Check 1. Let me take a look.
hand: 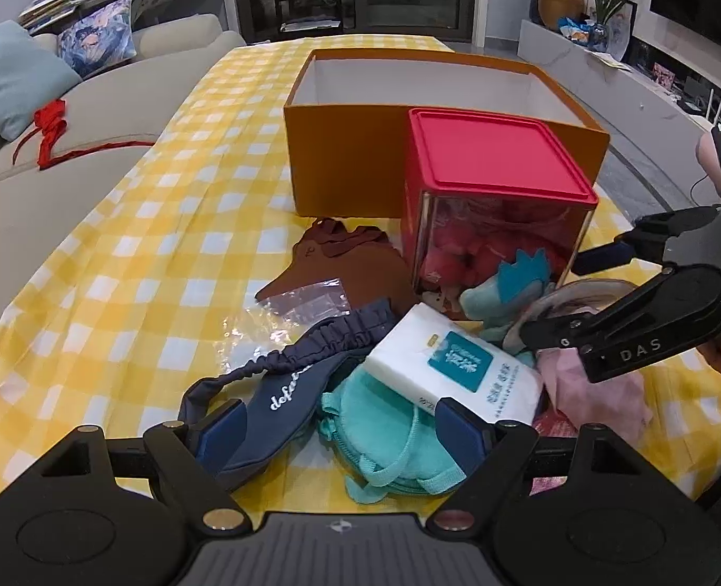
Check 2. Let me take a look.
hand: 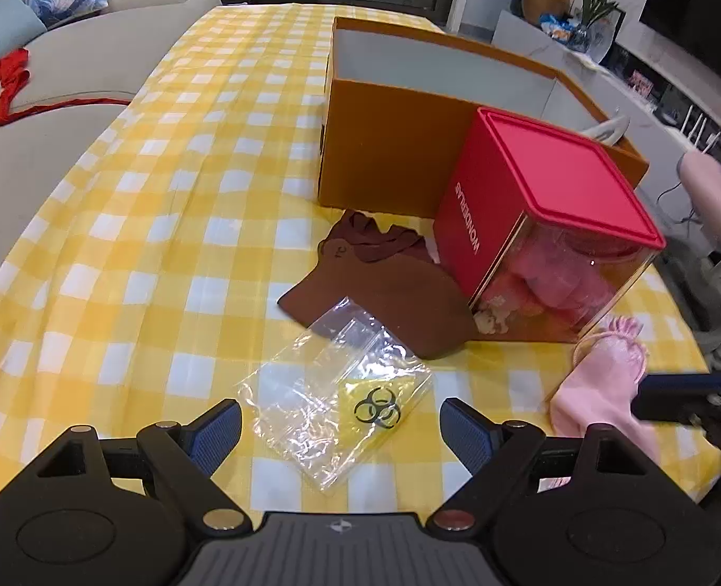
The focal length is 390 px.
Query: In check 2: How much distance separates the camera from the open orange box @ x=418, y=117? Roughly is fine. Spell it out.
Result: Twenty-five centimetres.
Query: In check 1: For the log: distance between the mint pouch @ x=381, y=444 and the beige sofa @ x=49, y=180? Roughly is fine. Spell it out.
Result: Sixty-four centimetres.
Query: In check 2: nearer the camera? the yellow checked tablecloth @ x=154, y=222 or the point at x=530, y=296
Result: The point at x=530, y=296.
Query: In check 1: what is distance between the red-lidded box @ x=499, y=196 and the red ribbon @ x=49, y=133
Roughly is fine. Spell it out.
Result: Eighty-five centimetres.
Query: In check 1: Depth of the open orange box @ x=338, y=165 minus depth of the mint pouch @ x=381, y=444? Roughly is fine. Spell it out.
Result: Thirteen centimetres.
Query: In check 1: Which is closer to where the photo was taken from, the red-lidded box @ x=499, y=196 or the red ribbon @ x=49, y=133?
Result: The red-lidded box.
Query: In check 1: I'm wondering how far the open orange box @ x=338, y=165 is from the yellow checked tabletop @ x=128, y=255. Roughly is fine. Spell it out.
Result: Twenty-two centimetres.
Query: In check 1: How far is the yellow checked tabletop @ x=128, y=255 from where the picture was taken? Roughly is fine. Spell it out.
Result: Thirty-four centimetres.
